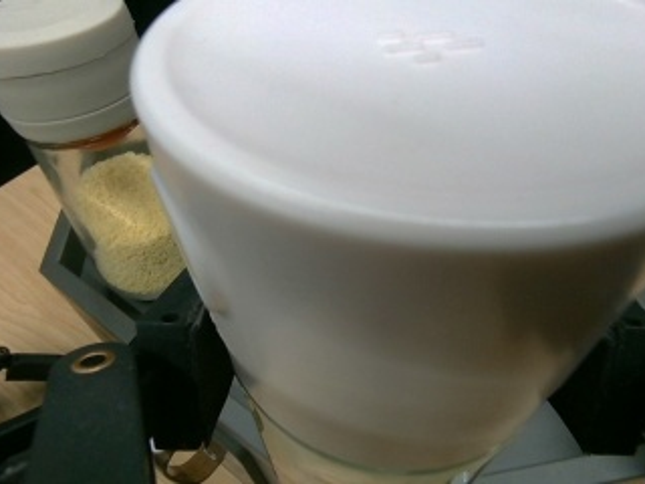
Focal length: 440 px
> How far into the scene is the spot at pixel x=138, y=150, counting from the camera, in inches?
It's 7.4 inches away.
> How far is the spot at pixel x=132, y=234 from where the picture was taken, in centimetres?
Depth: 20.9 centimetres.
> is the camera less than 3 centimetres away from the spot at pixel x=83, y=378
No.
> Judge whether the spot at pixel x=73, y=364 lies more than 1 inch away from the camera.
Yes.
